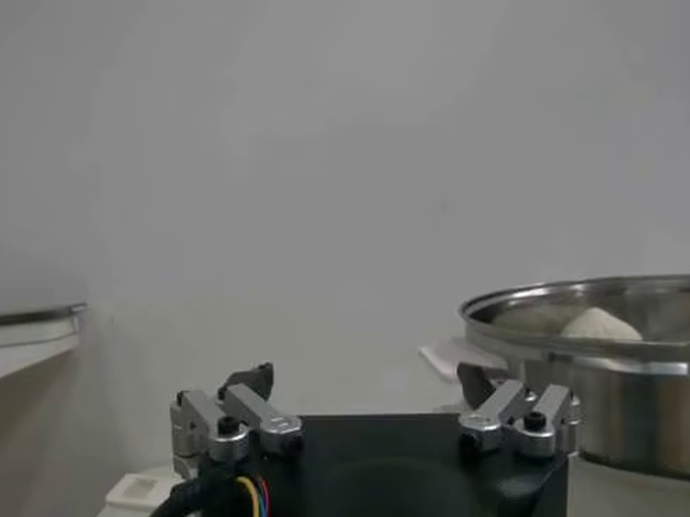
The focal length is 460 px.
1. In this picture, how far from the camera is point x=255, y=346? Roughly is fine.
66cm.
2. In this picture, how far from the camera is point x=172, y=292? Roughly is fine.
65cm.
3. In this picture, how far from the camera is point x=285, y=375? Roughly is fine.
66cm.
4. In this picture, how far from the camera is point x=686, y=61? Roughly is fine.
65cm.
